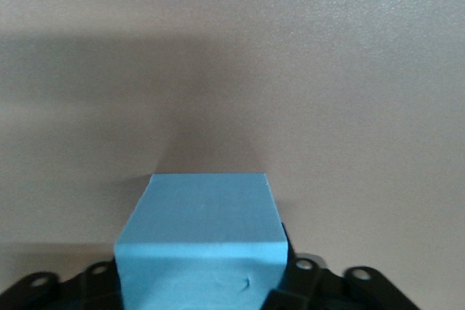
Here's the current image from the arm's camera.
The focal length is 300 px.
Q1. How far is the light blue block at pixel (201,244) from the end effector fingertips? (Unit: cm) Round it. Spell it out.
A1. six centimetres

